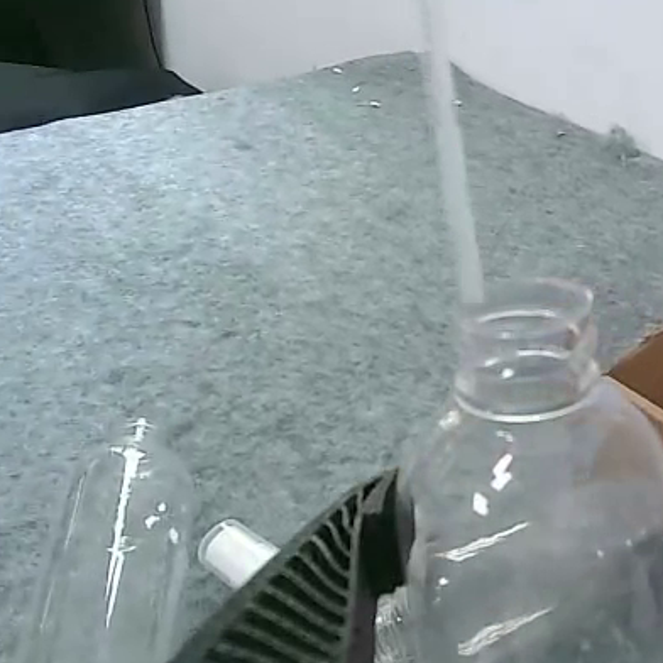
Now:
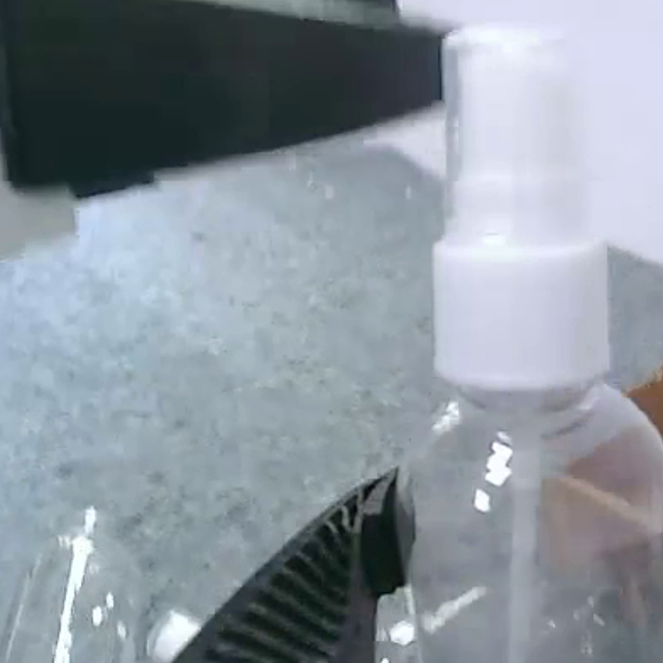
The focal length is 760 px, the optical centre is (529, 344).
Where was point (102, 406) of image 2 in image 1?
[149, 314]
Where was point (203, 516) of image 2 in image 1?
[251, 427]
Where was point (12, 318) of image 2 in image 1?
[58, 223]
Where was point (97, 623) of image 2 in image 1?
[150, 527]
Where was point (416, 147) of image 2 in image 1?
[465, 54]
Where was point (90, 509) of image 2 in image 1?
[140, 421]
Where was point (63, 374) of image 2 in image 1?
[110, 280]
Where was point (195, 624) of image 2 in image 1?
[246, 533]
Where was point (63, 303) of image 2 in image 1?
[108, 208]
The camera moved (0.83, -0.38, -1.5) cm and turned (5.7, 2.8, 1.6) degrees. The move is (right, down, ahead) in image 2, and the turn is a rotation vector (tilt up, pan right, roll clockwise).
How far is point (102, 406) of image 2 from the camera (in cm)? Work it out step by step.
In image 1: (149, 314)
Lens distortion: small
Without the rotation = (149, 314) rotated by (-5.7, -2.8, -1.6) degrees = (101, 401)
Disparity in y = 401 - 406 = -5 px, too small to triangulate
Depth by eye ≈ 38.2 cm
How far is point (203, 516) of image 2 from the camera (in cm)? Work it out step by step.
In image 1: (251, 427)
Lens distortion: small
Without the rotation = (251, 427) rotated by (-5.7, -2.8, -1.6) degrees = (207, 516)
Disparity in x = 207 - 203 = 4 px, too small to triangulate
Depth by eye ≈ 32.2 cm
